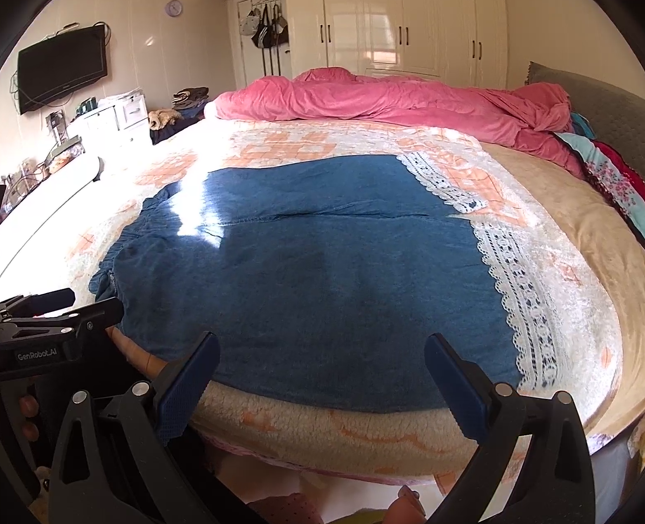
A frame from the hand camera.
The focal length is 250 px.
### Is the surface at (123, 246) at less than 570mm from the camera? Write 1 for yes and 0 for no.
1

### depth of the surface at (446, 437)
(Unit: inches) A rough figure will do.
Close to 5in.

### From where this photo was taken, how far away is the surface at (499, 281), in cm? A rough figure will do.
Roughly 20cm.

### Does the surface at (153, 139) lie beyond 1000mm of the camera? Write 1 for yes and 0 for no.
1

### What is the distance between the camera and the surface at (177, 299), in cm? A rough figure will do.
Close to 21cm.

